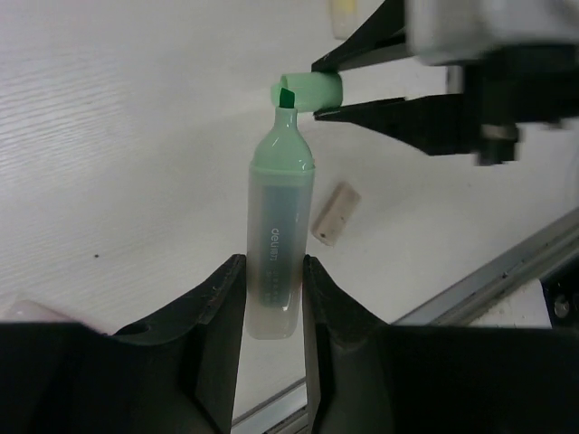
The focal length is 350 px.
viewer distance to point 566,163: 45.3 cm
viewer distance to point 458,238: 38.1 cm
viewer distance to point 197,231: 27.4 cm
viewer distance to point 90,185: 24.5 cm
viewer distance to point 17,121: 22.8 cm
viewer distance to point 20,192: 23.0 cm
